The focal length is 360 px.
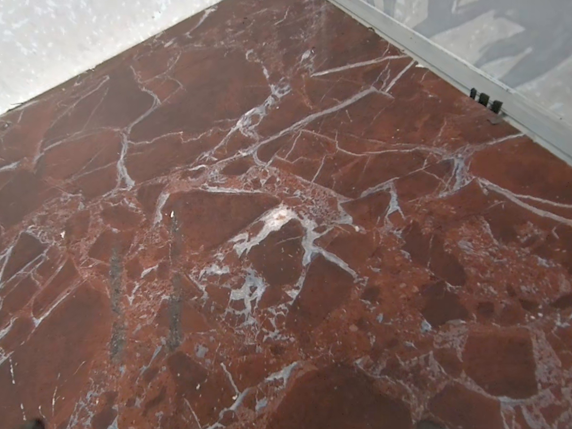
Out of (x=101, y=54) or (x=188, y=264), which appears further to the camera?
(x=101, y=54)

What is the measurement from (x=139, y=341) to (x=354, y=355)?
0.451 ft

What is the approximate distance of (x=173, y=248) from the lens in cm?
26.6

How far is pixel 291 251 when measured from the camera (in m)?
0.253

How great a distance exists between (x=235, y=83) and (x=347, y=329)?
25.5 cm

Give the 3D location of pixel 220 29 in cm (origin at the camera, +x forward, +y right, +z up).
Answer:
(43.0, -8.1, 20.5)

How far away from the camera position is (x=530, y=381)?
0.650 ft

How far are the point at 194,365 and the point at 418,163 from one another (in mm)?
204

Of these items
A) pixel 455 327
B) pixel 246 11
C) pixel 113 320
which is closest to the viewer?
pixel 455 327

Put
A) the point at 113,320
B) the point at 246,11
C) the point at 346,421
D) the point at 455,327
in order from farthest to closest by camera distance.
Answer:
1. the point at 246,11
2. the point at 113,320
3. the point at 455,327
4. the point at 346,421

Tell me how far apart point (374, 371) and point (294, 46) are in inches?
12.04

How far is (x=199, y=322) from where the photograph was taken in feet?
0.754

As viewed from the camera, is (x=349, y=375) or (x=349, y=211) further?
(x=349, y=211)

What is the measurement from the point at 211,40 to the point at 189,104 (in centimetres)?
10.3

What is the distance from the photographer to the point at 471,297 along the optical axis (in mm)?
224

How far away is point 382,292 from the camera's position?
23.0cm

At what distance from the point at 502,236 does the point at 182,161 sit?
24.1 centimetres

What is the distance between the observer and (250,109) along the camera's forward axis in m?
0.342

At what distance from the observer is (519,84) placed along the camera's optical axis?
1.194 feet

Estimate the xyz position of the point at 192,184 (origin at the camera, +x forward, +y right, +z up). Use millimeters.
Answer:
(299, -81, 23)

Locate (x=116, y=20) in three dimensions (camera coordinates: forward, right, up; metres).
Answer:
(0.454, -0.226, 0.240)

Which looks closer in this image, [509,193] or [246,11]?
[509,193]

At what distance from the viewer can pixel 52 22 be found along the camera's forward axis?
417mm
